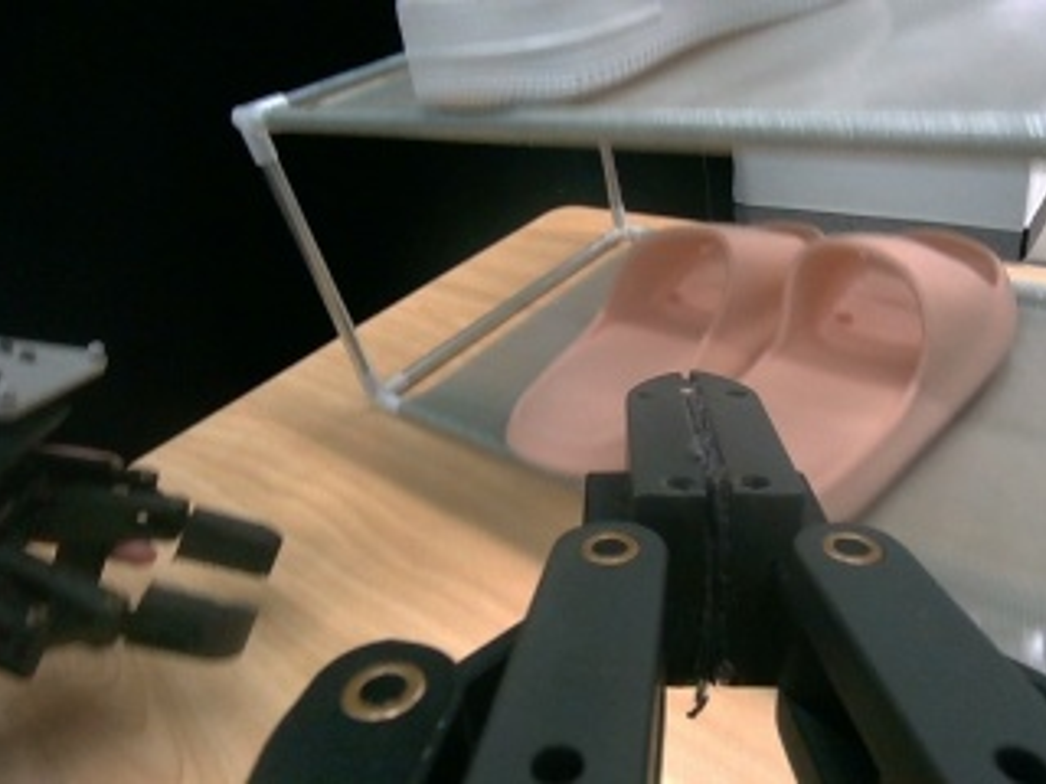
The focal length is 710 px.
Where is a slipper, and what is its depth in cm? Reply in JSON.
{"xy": [890, 347], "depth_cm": 37.9}
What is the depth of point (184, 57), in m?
0.996
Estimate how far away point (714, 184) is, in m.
1.658
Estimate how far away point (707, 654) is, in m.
0.080
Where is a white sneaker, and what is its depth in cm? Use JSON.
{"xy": [495, 50], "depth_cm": 23.2}
